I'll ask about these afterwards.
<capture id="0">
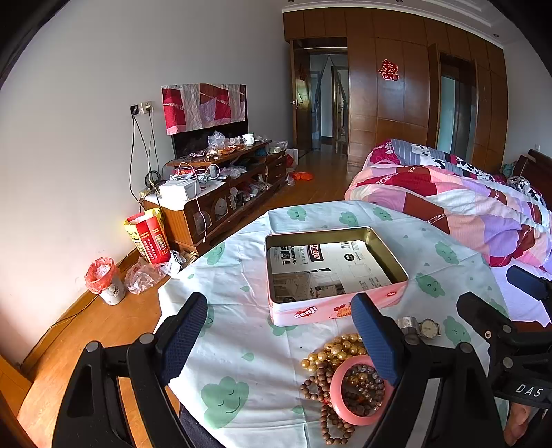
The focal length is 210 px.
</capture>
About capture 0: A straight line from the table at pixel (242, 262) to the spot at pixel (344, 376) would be 0.24 m long.
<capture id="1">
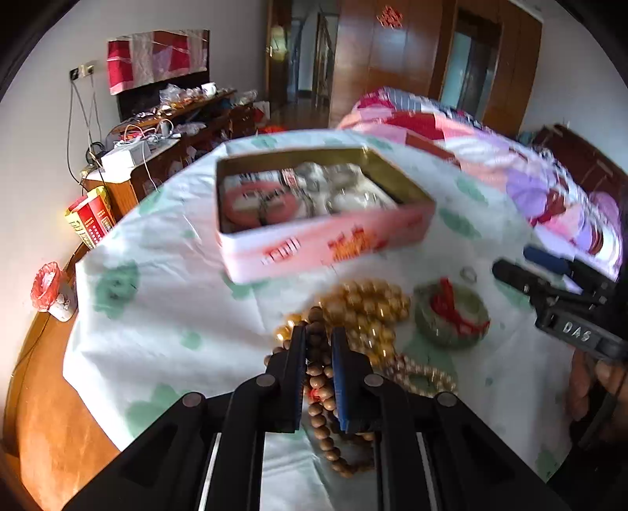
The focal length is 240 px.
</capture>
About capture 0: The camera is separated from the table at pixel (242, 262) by 0.36 m.
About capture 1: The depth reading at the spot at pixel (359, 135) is 0.42 m.
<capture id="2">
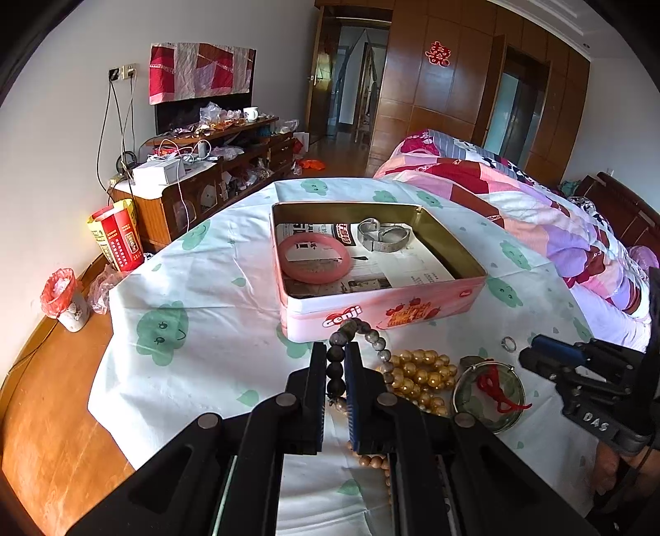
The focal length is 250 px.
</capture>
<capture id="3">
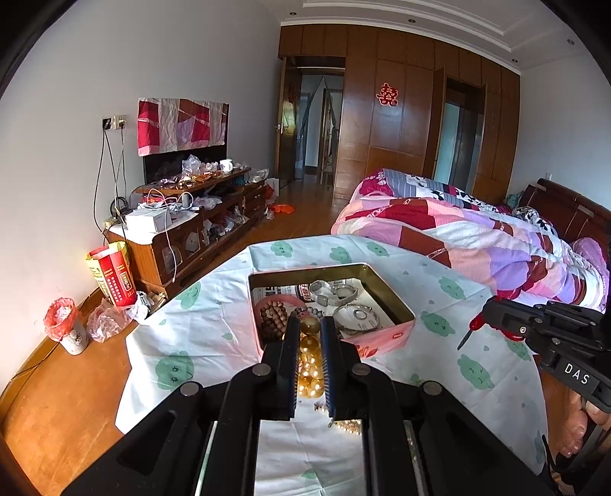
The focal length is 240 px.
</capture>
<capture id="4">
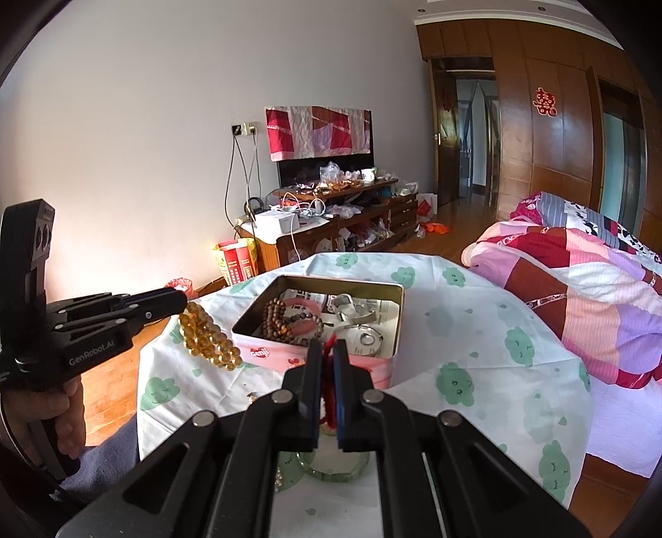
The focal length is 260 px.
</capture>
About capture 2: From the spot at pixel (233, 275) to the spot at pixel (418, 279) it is 0.19 m.
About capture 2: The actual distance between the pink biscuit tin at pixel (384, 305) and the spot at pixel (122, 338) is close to 0.20 m.
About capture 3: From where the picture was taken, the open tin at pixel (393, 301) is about 0.32 m away.
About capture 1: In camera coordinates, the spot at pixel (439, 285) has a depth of 0.17 m.
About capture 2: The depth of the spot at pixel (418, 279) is 0.27 m.
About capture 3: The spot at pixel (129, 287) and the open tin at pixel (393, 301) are 1.27 m apart.
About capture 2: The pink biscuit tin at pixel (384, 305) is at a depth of 0.19 m.
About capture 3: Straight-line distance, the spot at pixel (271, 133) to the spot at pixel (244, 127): 0.73 m.
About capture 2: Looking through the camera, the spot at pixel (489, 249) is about 0.34 m away.
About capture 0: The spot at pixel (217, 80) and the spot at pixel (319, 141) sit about 3.24 m from each other.
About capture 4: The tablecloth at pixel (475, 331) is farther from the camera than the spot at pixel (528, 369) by 0.08 m.
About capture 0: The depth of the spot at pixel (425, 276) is 0.30 m.
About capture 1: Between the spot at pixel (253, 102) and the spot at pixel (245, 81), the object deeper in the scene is the spot at pixel (245, 81).
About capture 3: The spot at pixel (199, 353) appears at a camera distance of 0.23 m.
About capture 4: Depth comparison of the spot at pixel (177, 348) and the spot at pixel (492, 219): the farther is the spot at pixel (492, 219).
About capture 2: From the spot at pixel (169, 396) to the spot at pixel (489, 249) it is 0.43 m.
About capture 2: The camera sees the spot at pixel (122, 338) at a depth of 0.14 m.
